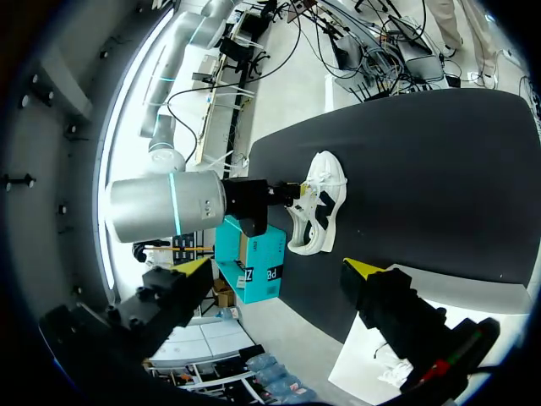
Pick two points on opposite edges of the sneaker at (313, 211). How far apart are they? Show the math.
Real size ≈ 27.9 cm
Edges: (303, 255), (329, 152)
Apparent size = √((329 - 303)² + (255 - 152)²) = 106 px
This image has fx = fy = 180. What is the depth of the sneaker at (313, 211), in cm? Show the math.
Distance = focal length × real size / apparent size = 180 × 27.9 / 106 = 47.4 cm
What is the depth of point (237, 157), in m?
3.23
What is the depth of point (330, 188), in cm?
44.3
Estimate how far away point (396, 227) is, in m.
0.32
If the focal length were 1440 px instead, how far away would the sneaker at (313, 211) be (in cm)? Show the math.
Distance = focal length × real size / apparent size = 1440 × 27.9 / 106 = 379.0 cm
